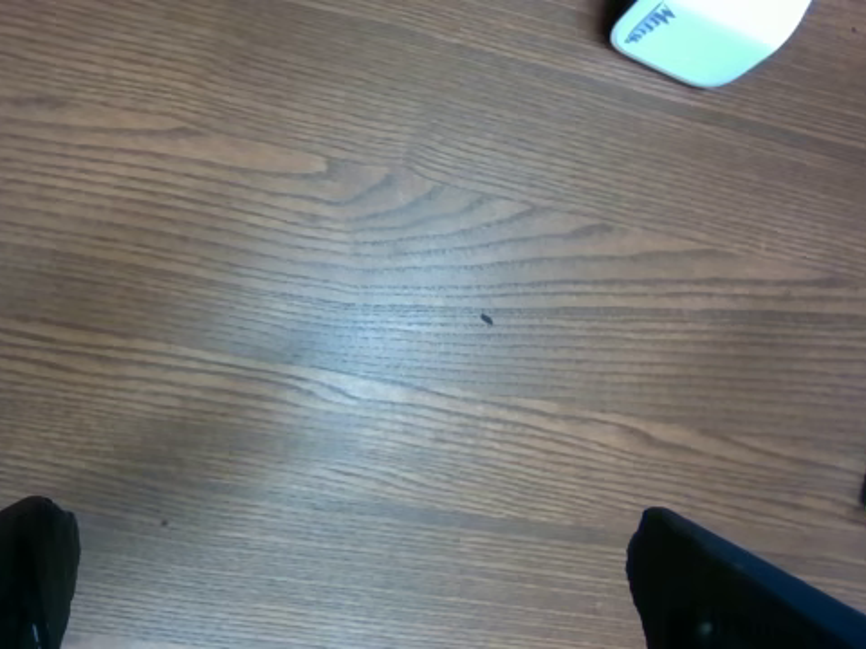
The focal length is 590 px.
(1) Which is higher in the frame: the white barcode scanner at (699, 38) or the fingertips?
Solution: In the frame, the white barcode scanner at (699, 38) appears higher than the fingertips.
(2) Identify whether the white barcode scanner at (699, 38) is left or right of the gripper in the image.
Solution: I'd say right.
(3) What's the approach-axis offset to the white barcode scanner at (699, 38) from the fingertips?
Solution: 313 millimeters or so.
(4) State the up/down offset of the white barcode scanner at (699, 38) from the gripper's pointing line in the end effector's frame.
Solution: Shift 74 millimeters up to line up.
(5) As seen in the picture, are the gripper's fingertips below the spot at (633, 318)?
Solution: Yes.
